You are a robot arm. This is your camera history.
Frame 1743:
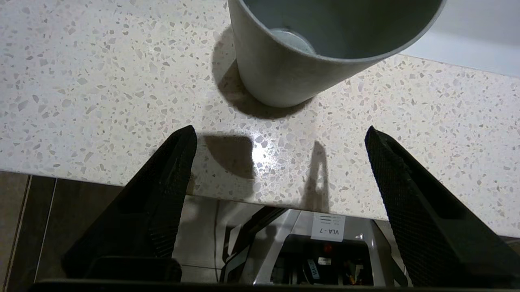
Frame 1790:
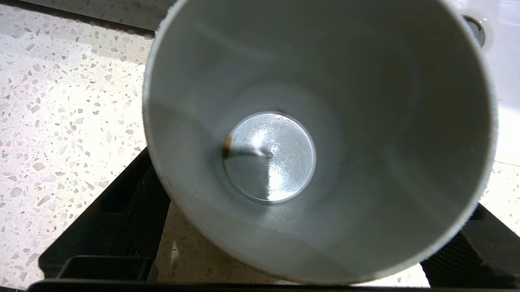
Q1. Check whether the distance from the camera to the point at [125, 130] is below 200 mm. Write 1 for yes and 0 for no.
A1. 1

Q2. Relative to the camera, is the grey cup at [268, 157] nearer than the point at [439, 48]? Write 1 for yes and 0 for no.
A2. 0

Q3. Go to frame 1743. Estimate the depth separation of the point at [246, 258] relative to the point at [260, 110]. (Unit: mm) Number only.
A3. 652

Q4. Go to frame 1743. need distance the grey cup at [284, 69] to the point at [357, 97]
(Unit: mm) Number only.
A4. 117

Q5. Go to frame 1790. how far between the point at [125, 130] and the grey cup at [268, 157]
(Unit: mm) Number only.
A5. 89

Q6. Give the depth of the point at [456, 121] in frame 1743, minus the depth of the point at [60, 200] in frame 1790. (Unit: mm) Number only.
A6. 55

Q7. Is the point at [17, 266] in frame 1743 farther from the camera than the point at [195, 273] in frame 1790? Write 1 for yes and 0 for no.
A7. 1

